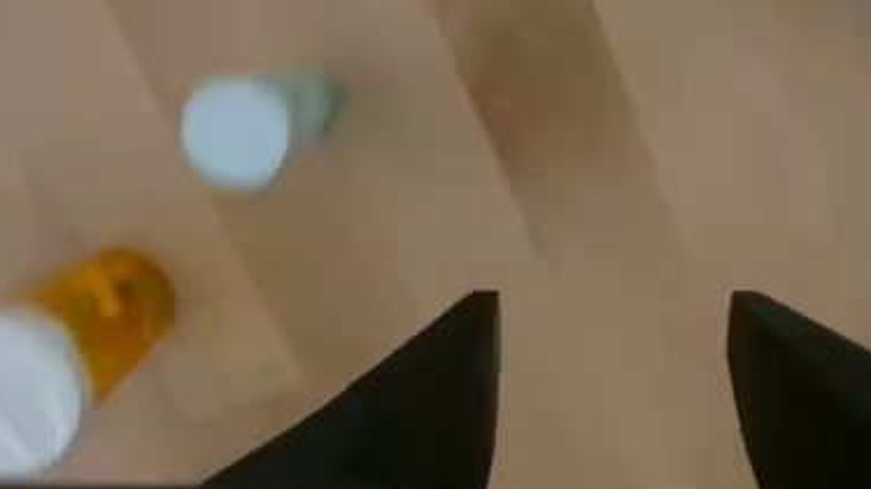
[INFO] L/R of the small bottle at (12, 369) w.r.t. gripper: Left.
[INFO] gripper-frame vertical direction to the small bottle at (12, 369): Down.
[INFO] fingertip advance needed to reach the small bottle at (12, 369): 5.7 cm.
